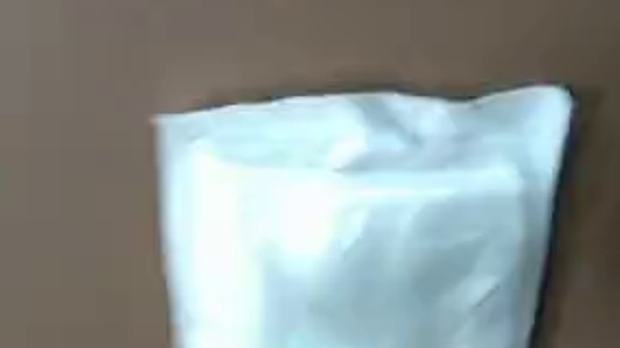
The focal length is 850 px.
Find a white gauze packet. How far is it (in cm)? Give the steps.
Pixel: (356, 239)
Edge pixels: (170, 303), (540, 288)
Span in the image = √((540 − 170)² + (303 − 288)²) = 370 px
Actual span ≈ 8.9 cm
Distance from the camera = focal length × actual span / span in the image = 850 × 8.9 / 370 = 20.4 cm
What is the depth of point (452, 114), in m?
0.187
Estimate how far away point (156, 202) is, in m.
0.201
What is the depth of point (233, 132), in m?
0.190
